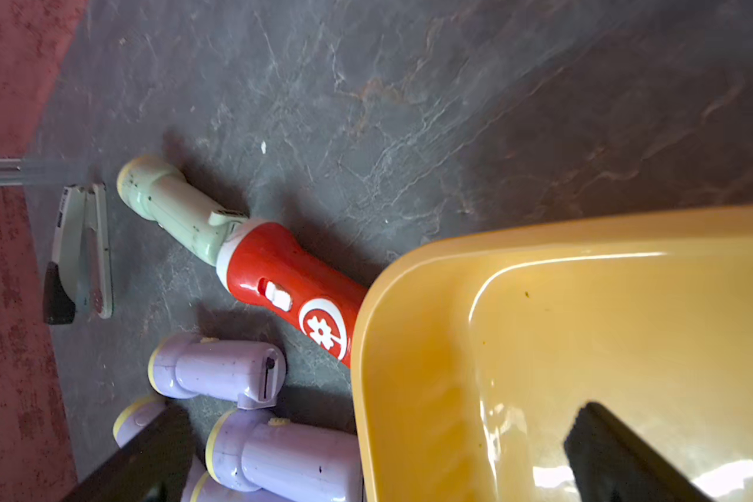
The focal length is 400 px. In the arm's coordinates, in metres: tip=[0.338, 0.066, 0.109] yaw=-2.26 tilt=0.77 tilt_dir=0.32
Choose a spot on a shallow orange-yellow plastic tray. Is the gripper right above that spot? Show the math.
Shallow orange-yellow plastic tray: at (751, 327)
Where the gripper would land: (523, 320)
Gap right in the image ≈ 0.069 m
Gap up in the image ≈ 0.013 m
Image right, in the arm's axes = (cos(yaw), sin(yaw)) = (cos(-2.26), sin(-2.26)) = (-0.636, -0.772)
Image up, in the arm's axes = (-sin(yaw), cos(yaw)) = (0.772, -0.636)
Move = gap right * image right + gap up * image up = 0.069 * (-0.636, -0.772) + 0.013 * (0.772, -0.636) = (-0.034, -0.062) m
Goal = tip + move = (0.338, 0.066) + (-0.034, -0.062) = (0.304, 0.004) m
Distance to move = sqrt((-0.034)^2 + (-0.062)^2) = 0.071 m
Lined up (within 0.02 m)? 0.071 >= 0.02, so no
